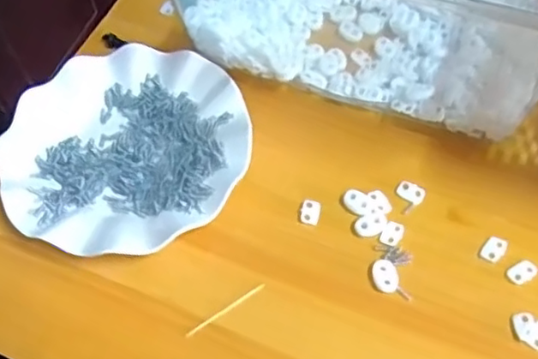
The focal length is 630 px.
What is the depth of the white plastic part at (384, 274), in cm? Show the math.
Endpoints: (384, 259), (384, 293)
Real size ≈ 2.3 cm
Size in the image = 293 - 259 = 34 px
Depth = focal length × real size / size in the image = 630 × 2.3 / 34 = 42.6 cm
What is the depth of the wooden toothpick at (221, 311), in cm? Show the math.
Endpoints: (185, 336), (264, 284)
Real size ≈ 6.3 cm
Size in the image = √((264 - 185)² + (336 - 284)²) = 95 px
Depth = focal length × real size / size in the image = 630 × 6.3 / 95 = 41.8 cm
